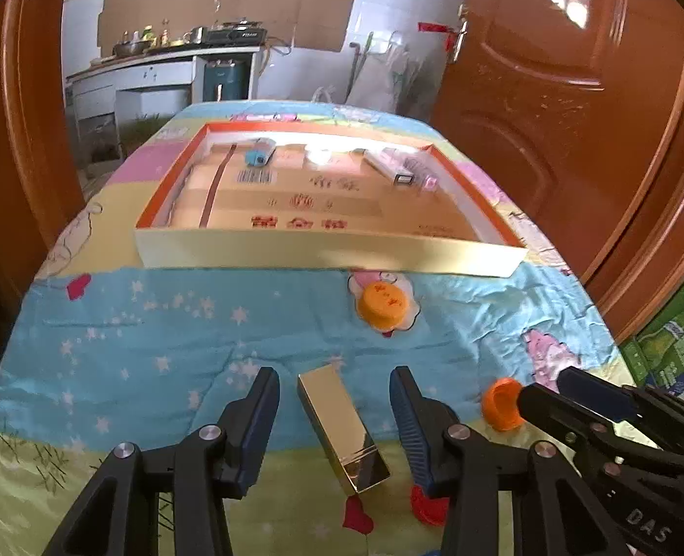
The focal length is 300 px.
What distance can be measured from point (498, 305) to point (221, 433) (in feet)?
0.69

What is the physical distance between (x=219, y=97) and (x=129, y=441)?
179.7 centimetres

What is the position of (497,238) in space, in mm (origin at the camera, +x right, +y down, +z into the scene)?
(148, -40, 259)

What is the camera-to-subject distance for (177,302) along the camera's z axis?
162 millimetres

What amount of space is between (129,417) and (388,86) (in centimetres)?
153.8

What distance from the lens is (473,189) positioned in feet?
0.97

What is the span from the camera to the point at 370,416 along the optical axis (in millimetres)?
137

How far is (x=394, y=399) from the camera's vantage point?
0.11m

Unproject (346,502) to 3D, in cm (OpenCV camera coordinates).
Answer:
(0.2, 9.8, 10.5)

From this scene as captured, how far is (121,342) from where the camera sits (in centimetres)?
13.3

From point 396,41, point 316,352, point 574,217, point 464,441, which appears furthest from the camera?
point 396,41

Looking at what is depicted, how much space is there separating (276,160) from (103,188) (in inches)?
7.62

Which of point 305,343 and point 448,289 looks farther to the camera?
point 448,289

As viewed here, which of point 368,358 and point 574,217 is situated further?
point 574,217

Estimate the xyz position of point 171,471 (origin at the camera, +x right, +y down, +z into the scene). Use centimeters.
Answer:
(-4.6, 5.2, 6.0)

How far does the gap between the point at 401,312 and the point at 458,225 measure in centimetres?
15.3

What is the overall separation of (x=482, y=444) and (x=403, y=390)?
37 millimetres

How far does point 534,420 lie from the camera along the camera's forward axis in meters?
0.11

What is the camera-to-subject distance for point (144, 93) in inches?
52.82

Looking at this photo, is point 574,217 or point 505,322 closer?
point 505,322

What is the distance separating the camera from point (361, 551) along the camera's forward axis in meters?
0.09

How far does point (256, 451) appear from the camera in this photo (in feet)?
0.26

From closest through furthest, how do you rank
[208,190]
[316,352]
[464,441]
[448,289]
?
[464,441] → [316,352] → [448,289] → [208,190]
